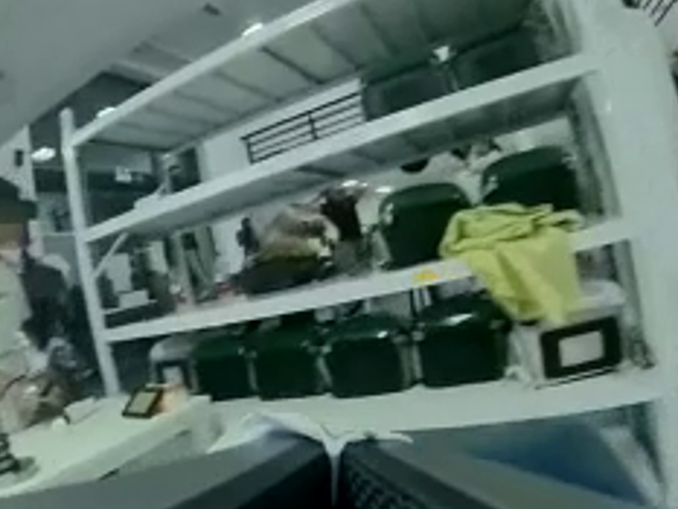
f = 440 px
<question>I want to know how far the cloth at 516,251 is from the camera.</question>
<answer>Roughly 100.6 cm.</answer>
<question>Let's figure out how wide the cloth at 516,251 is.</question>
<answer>Roughly 26.9 cm.</answer>
